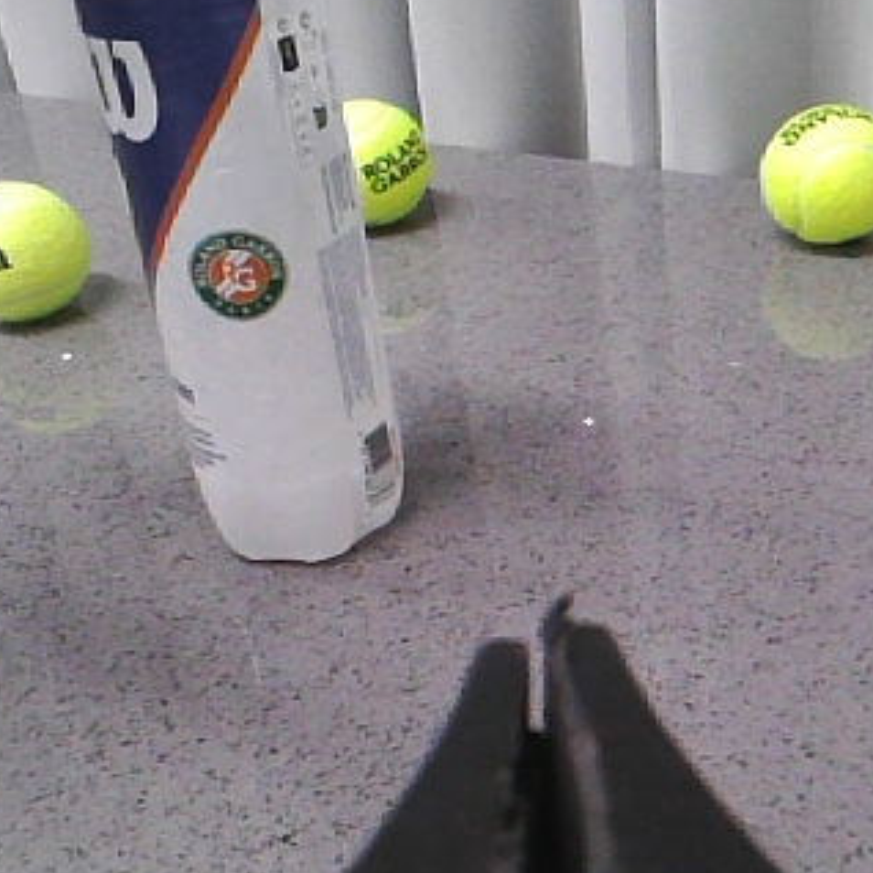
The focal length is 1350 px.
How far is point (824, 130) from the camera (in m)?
0.645
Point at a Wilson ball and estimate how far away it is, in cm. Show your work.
Position in the image: (833, 163)
Edge pixels: (833, 105), (833, 242)
Apparent size = 242 - 105 = 137 px
True size ≈ 6.6 cm
Distance = focal length · true size / apparent size = 1350 · 6.6 / 137 = 65.0 cm
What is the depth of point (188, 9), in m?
0.366
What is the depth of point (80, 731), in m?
0.416
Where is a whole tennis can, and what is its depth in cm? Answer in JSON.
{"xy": [196, 9], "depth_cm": 36.6}
